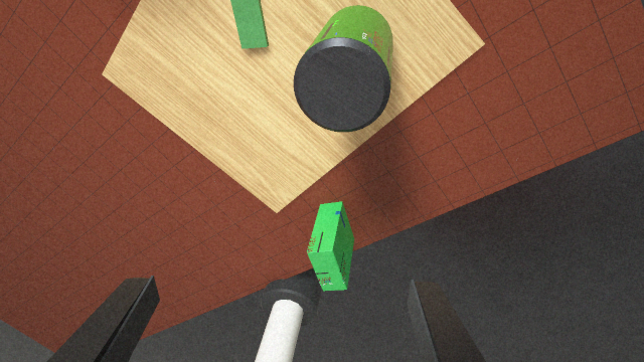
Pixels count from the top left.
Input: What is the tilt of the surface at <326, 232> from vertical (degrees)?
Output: roughly 0 deg
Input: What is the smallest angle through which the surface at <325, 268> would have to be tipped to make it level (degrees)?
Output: roughly 0 deg
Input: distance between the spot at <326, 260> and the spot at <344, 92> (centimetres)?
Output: roughly 21.0 cm
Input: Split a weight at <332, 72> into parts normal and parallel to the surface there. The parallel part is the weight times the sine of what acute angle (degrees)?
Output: roughly 0 deg
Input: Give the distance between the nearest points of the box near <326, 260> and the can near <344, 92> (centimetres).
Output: roughly 15.7 cm
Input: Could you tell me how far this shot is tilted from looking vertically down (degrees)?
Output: roughly 36 deg
